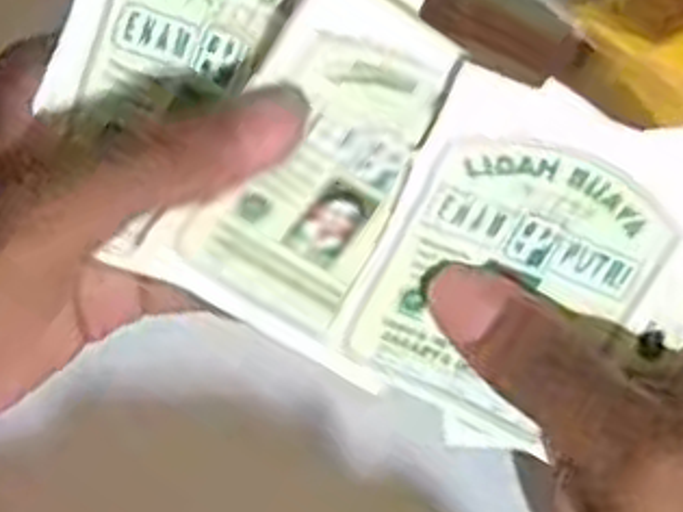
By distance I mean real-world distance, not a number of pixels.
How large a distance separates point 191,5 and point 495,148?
0.073 metres

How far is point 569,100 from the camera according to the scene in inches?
10.26

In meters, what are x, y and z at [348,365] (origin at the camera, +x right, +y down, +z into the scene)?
(0.001, 0.026, 0.302)

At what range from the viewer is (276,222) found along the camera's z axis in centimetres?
28.1

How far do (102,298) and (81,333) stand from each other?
12 mm

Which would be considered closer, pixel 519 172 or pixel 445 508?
pixel 519 172

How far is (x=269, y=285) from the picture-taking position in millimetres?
292

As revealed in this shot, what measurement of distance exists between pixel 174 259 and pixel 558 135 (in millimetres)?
91

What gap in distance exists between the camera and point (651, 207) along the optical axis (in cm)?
27.2

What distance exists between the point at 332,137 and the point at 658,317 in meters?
0.082

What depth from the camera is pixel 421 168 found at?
0.270 m

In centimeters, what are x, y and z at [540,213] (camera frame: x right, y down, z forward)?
(4.3, -0.9, 27.5)

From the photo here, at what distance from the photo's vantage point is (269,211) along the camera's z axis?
279mm

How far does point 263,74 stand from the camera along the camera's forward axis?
26.5cm

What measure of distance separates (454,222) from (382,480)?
0.094 m

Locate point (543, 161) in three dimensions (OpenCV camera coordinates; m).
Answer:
(0.042, -0.020, 0.268)

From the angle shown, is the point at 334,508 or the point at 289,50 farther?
the point at 334,508

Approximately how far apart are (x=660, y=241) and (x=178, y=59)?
4.42 inches

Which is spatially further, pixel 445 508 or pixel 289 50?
pixel 445 508

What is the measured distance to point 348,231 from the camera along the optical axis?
0.922 ft

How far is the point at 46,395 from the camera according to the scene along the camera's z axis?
13.34 inches
